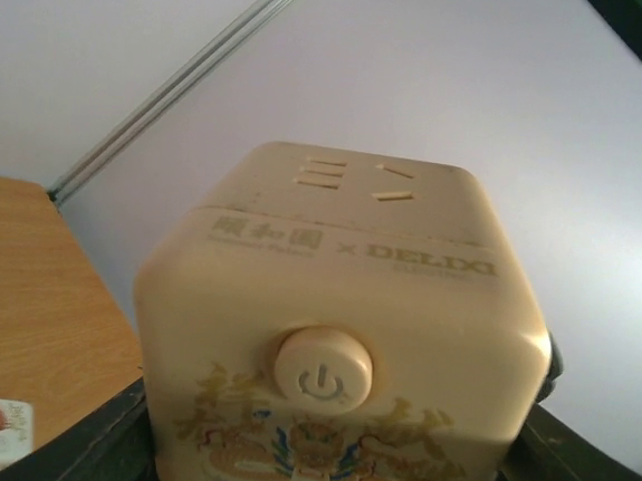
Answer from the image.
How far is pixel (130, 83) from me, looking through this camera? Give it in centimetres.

Roughly 72.3 centimetres from the viewpoint.

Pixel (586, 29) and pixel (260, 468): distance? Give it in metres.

About 0.827 metres, straight-line.

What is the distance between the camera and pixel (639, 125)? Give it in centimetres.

It's roughly 65.9 centimetres from the lens.

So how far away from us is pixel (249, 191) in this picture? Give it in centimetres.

Estimated at 8.0 centimetres.

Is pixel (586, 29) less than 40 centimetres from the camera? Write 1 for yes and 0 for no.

0

